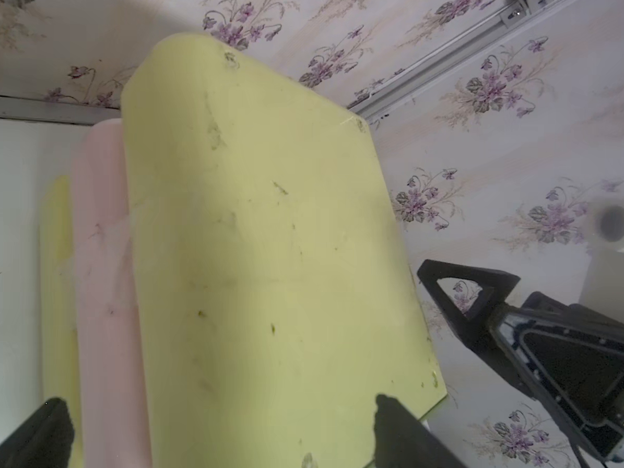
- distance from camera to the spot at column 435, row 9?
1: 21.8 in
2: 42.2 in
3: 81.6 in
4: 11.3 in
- 1: 21.8 in
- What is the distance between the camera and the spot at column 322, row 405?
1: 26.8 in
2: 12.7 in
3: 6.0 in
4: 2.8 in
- 3: 6.0 in
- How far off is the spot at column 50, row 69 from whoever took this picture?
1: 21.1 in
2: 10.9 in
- 2: 10.9 in
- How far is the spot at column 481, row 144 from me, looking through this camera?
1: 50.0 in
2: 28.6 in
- 2: 28.6 in
